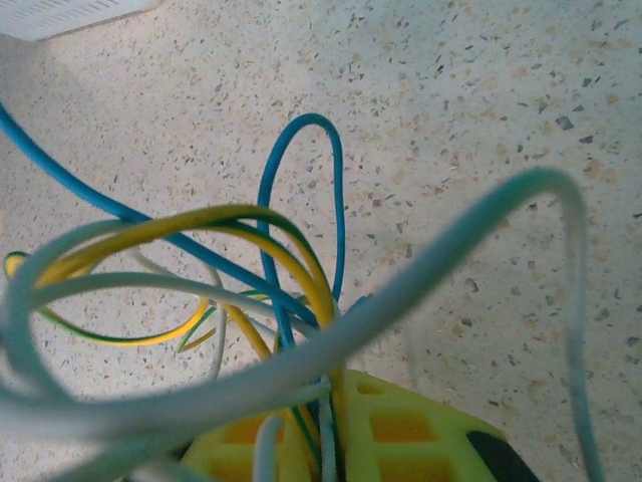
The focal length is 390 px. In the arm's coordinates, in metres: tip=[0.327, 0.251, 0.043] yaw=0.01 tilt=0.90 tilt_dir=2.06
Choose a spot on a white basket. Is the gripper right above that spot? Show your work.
White basket: at (25, 19)
Spot straight below the gripper: (381, 385)
Offset right in the picture ≈ -0.245 m
Offset up in the picture ≈ 0.246 m
Picture right, in the arm's axes = (cos(yaw), sin(yaw)) = (cos(0.01), sin(0.01)) = (1.000, 0.010)
Picture up, in the arm's axes = (-sin(yaw), cos(yaw)) = (-0.010, 1.000)
Move = offset right × picture right + offset up × picture up = -0.245 × (1.000, 0.010) + 0.246 × (-0.010, 1.000) = (-0.247, 0.244) m
Goal = tip + move = (0.327, 0.251) + (-0.247, 0.244) = (0.080, 0.495) m
Length of the move = √((-0.247)² + 0.244²) = 0.347 m
Lined up (within 0.02 m)? 0.347 ≥ 0.02, so no
